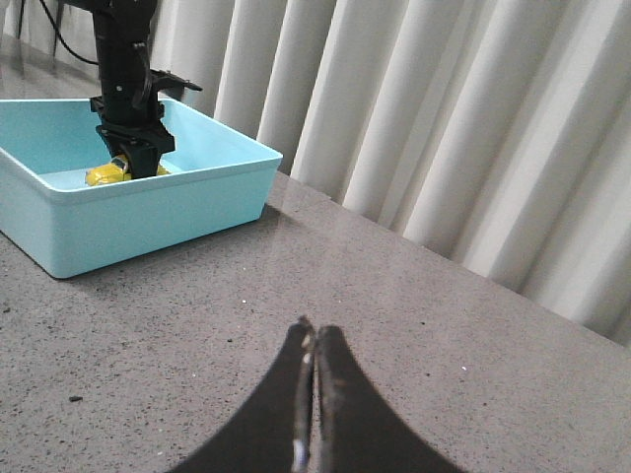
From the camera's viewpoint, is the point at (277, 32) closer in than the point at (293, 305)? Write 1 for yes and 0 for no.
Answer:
0
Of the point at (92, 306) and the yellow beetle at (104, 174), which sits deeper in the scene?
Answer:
the yellow beetle at (104, 174)
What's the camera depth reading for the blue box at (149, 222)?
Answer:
52.2 cm
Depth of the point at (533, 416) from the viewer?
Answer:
47.9 cm
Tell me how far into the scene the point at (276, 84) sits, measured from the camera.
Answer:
83.8 cm
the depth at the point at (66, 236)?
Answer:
45.3 cm
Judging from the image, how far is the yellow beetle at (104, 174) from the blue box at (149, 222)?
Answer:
11.9 cm
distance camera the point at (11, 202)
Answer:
47.9 cm
